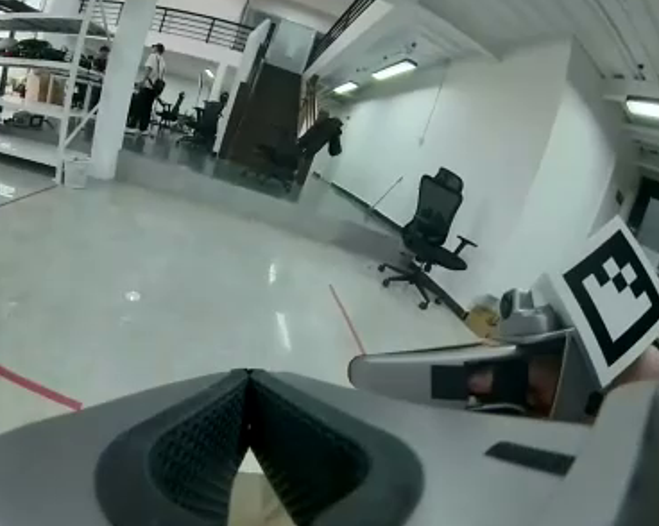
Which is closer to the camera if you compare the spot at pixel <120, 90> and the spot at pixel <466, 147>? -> The spot at pixel <120, 90>
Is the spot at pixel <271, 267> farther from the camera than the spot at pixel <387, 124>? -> No
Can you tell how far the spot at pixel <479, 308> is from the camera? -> About 2.49 m
